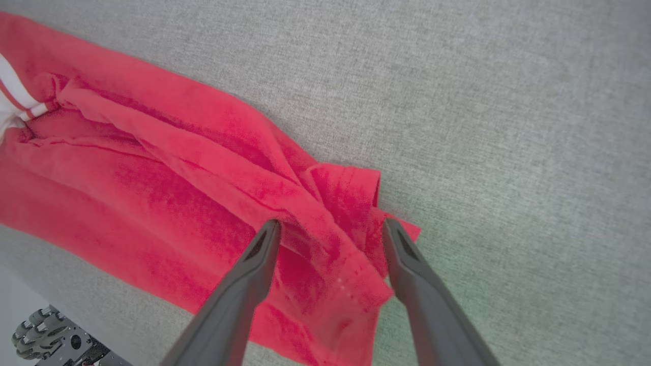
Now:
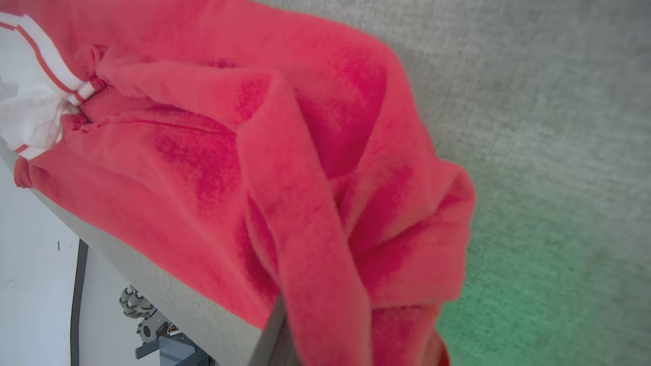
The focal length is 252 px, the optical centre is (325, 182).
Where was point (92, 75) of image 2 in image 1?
[49, 98]
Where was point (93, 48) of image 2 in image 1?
[54, 77]
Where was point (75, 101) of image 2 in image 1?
[25, 118]
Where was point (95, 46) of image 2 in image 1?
[57, 75]
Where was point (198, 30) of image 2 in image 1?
[157, 79]
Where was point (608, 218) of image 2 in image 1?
[402, 209]
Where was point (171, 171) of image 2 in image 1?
[122, 180]
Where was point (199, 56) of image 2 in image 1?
[156, 97]
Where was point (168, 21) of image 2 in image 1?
[133, 68]
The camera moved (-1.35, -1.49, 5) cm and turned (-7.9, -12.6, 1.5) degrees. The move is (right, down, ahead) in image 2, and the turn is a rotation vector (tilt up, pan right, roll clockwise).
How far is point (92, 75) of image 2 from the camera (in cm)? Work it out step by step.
Match in image 1: (49, 98)
Lens distortion: too large to triangulate
Depth by eye: about 15.1 cm
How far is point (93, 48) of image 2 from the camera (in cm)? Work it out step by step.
Match in image 1: (54, 77)
Lens distortion: too large to triangulate
Depth by eye: about 14.4 cm
